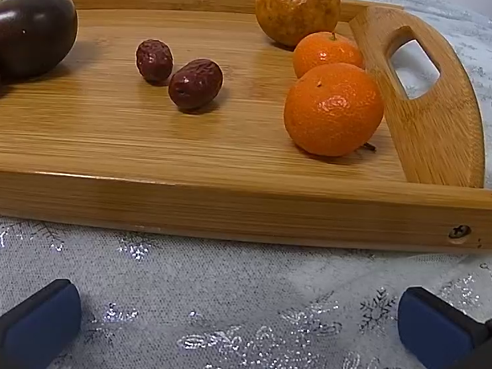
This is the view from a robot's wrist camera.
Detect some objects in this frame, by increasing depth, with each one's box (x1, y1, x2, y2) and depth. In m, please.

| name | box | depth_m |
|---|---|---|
| orange tangerine | [283, 63, 383, 157] | 0.186 |
| dark purple fruit | [168, 59, 223, 111] | 0.221 |
| orange tangerine | [292, 31, 364, 78] | 0.237 |
| dark purple fruit | [136, 39, 173, 84] | 0.244 |

